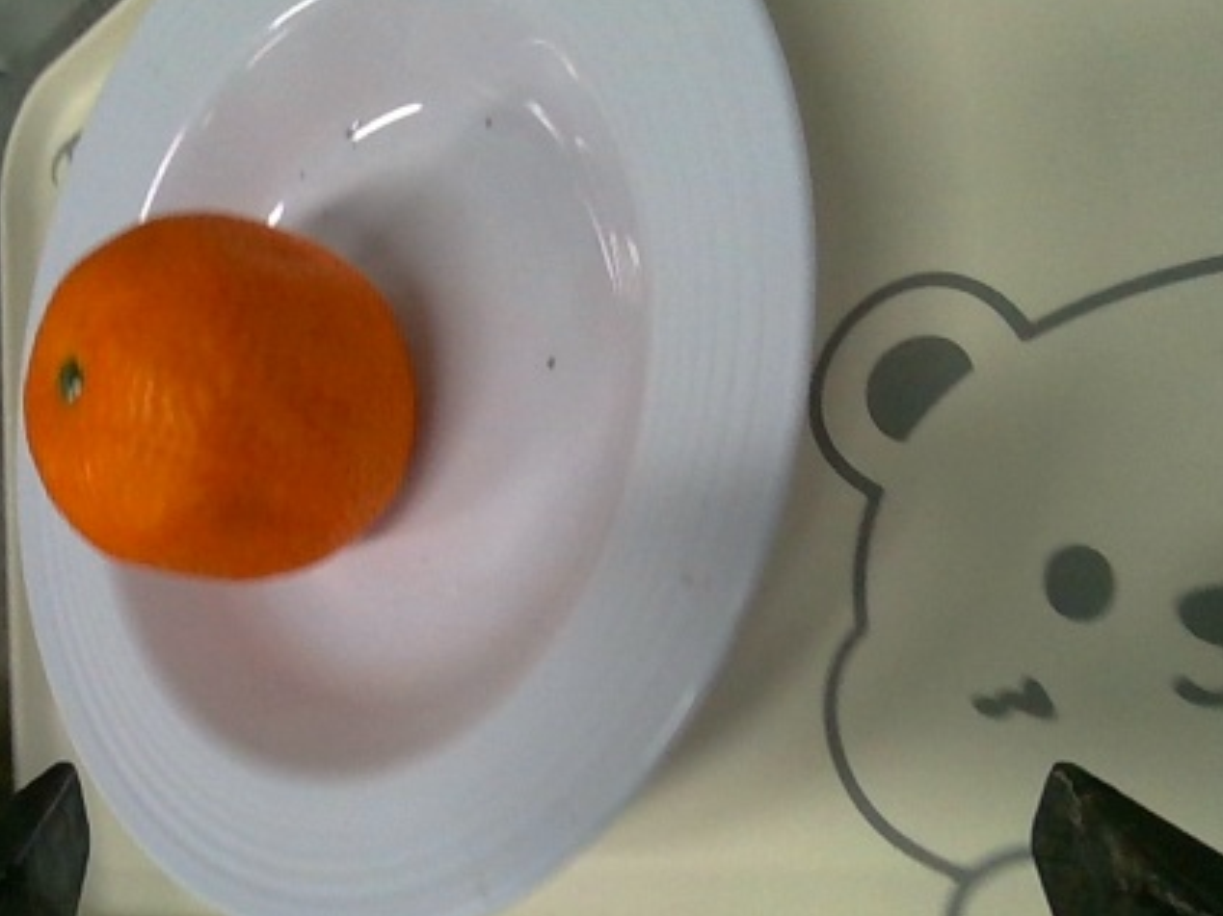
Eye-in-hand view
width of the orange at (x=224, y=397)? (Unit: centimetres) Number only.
7.2
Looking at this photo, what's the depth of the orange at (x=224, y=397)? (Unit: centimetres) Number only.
19.3
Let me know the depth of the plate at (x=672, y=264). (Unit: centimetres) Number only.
17.7
